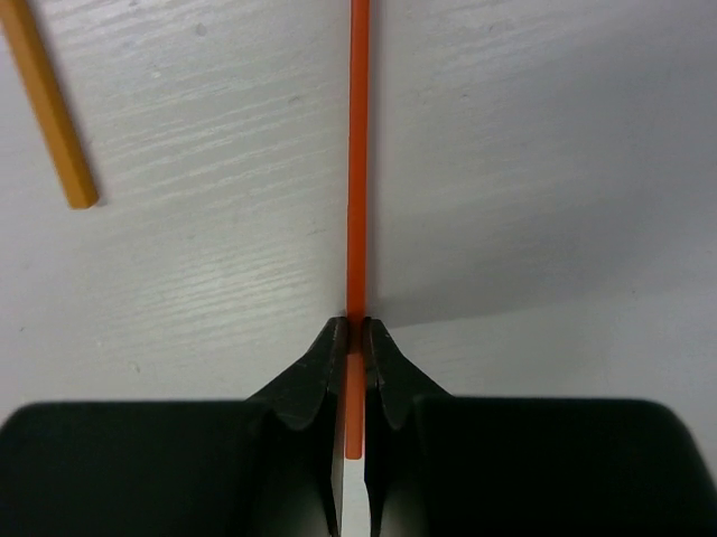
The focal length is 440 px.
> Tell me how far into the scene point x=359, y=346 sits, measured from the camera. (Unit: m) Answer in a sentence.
The camera is separated from point x=359, y=346 by 0.148 m.
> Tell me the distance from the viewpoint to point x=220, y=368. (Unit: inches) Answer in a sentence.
Measured from the camera, point x=220, y=368 is 6.5 in away.
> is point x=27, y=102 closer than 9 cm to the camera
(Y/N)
N.
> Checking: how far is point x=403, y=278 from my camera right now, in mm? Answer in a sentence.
Looking through the camera, point x=403, y=278 is about 145 mm away.
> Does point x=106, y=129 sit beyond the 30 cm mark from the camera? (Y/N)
N.
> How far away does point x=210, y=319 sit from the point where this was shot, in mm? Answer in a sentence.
The estimated depth of point x=210, y=319 from the camera is 155 mm.
